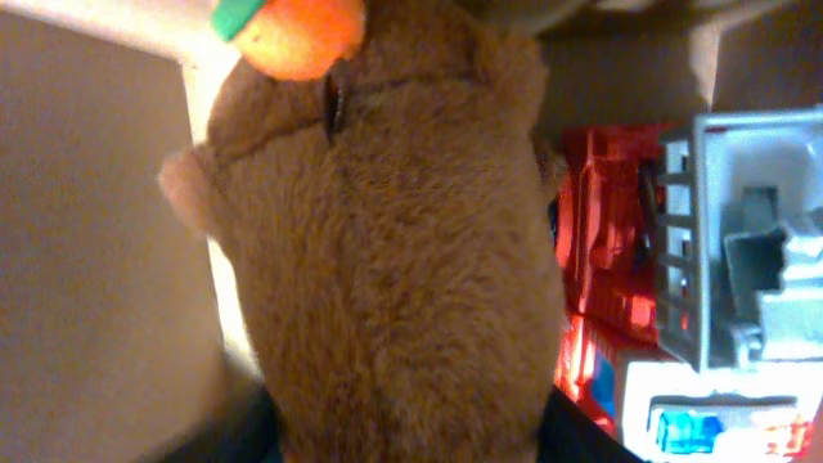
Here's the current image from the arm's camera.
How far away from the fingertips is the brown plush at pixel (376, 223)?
approx. 0.048 m
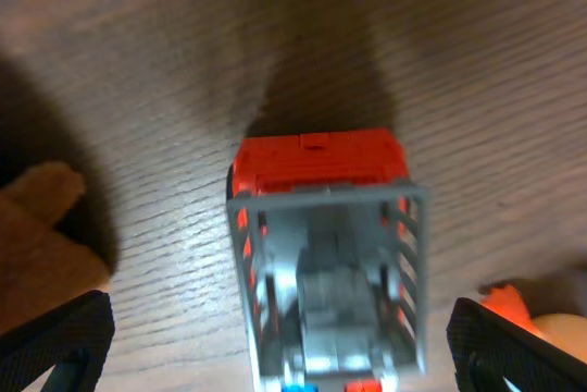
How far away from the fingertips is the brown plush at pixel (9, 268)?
approx. 0.093 m
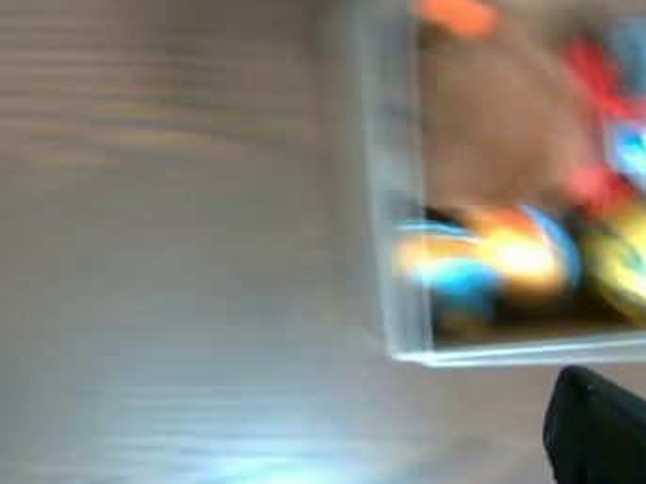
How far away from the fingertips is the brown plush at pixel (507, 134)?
approx. 0.242 m
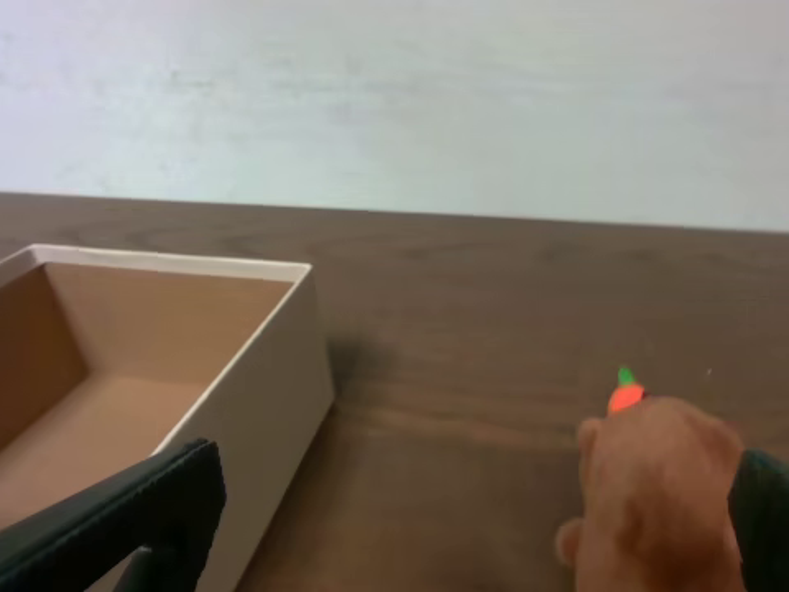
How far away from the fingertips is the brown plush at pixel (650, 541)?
approx. 0.134 m
